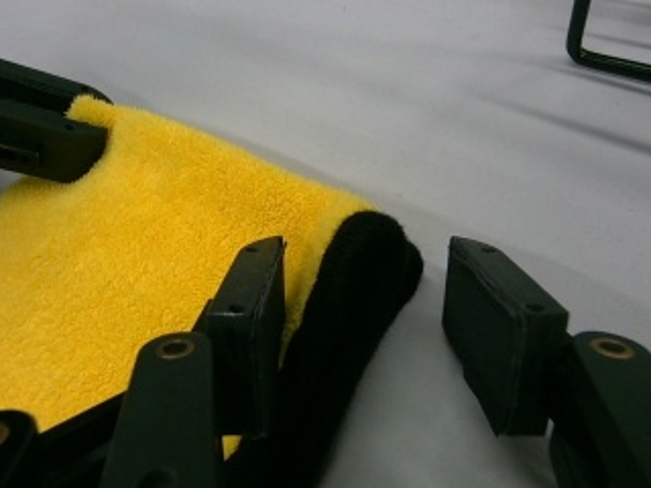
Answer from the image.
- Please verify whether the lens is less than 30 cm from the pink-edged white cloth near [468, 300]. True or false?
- not found
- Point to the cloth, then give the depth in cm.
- [100, 275], 12.5 cm
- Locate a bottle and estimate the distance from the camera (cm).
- not visible
